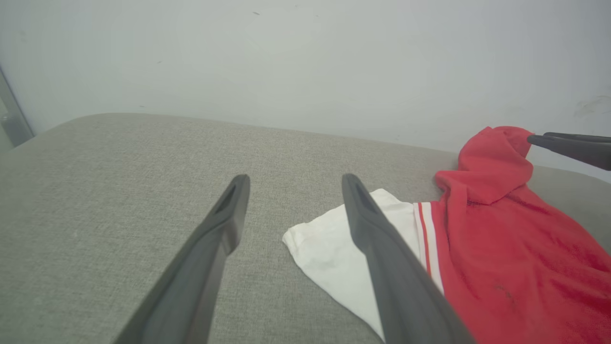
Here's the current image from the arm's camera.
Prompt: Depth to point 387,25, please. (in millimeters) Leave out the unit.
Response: 458

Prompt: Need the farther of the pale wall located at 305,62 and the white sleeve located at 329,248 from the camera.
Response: pale wall

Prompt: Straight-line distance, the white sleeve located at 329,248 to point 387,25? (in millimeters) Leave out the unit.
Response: 460

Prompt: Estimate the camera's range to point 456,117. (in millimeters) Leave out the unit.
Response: 566

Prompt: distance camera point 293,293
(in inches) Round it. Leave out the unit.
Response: 7

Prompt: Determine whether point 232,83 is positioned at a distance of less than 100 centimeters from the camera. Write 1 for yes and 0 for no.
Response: 1

